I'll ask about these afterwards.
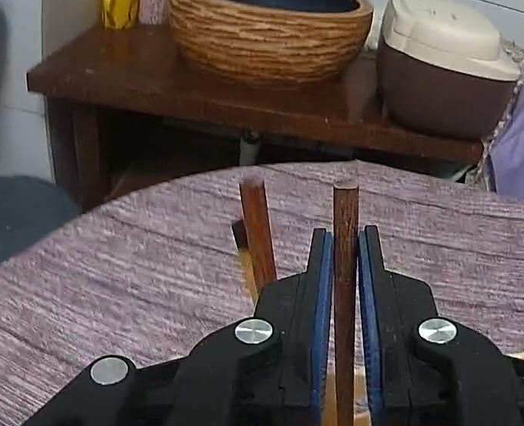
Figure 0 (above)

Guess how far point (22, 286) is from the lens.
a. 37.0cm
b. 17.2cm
a

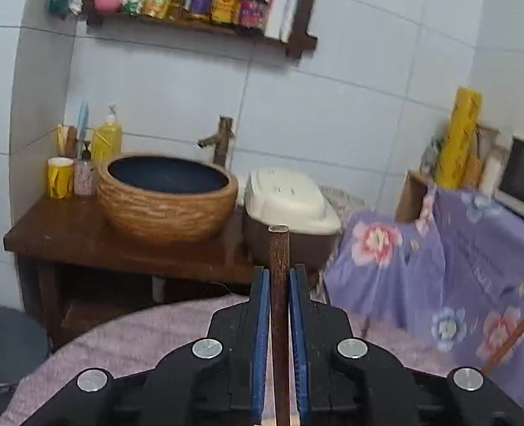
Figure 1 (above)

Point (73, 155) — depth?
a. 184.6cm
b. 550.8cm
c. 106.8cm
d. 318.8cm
c

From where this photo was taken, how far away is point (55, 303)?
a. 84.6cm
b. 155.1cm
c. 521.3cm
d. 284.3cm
a

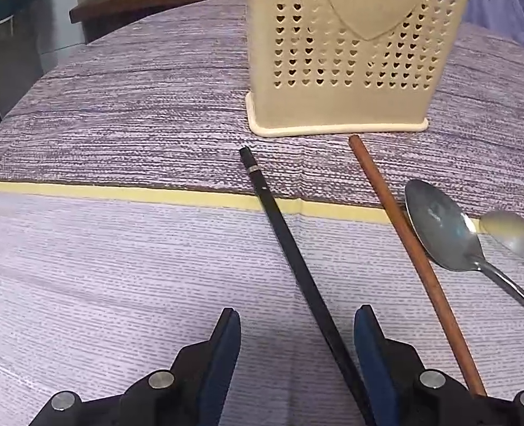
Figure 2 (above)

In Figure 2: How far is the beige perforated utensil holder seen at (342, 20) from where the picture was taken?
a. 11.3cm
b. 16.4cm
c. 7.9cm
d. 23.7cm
b

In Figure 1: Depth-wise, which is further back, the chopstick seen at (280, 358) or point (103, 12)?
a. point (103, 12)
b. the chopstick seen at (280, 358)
a

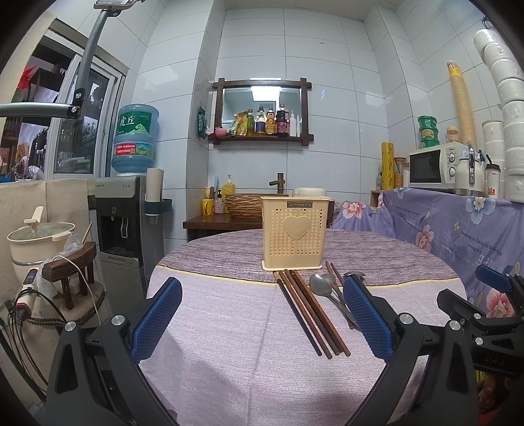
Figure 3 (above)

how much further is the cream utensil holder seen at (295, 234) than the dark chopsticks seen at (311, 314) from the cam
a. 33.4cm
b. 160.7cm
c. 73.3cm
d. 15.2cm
d

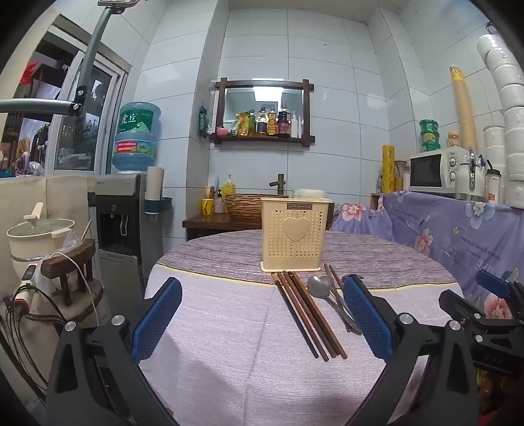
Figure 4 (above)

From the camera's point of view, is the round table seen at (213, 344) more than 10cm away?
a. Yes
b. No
a

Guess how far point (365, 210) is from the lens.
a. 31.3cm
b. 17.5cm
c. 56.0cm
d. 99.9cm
d

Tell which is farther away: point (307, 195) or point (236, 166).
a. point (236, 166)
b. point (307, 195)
a

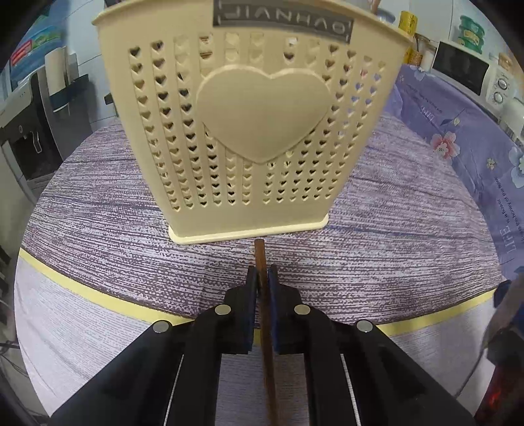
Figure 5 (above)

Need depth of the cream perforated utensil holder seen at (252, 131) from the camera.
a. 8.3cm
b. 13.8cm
a

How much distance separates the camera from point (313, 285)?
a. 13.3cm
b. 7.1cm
a

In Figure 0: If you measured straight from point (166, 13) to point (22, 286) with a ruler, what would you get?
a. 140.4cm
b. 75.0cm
b

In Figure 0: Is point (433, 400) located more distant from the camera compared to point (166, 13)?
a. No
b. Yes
a

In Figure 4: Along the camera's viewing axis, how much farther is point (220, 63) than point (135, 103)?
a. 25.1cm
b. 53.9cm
b

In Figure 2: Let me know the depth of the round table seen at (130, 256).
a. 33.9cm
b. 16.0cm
b

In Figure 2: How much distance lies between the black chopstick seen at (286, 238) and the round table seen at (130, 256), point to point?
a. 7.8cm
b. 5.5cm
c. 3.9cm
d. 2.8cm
a

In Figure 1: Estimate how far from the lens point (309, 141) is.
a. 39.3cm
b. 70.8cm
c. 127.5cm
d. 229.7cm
c

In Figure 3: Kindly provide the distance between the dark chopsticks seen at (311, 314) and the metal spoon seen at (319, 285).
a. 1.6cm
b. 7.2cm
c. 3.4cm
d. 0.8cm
b

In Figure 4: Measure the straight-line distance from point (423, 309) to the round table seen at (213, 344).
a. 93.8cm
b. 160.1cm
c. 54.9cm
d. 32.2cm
d

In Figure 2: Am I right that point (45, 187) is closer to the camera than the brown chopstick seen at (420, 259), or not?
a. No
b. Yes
a

